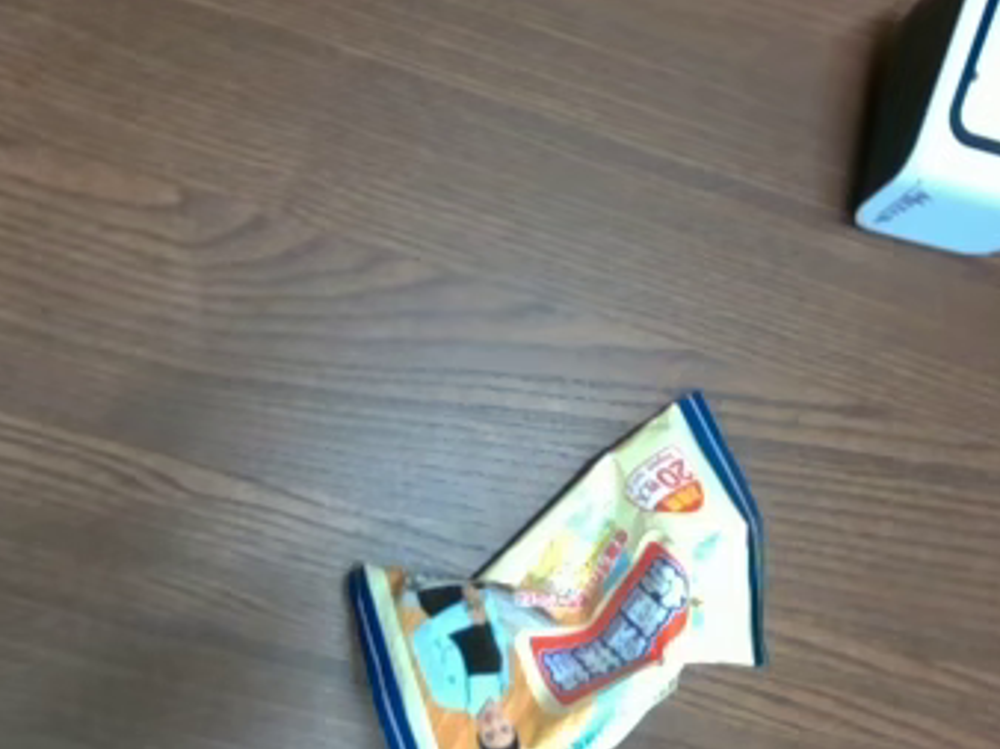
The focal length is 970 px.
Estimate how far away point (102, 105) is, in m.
0.440
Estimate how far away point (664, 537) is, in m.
0.435
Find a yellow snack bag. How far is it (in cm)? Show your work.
Pixel: (528, 655)
Endpoints: (386, 735), (761, 537)
Span in pixels = √((761 − 386)² + (735 − 537)²) = 424 px
Actual span ≈ 19.6 cm
Distance = focal length × actual span / span in pixels = 970 × 19.6 / 424 = 44.8 cm
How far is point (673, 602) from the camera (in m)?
0.414
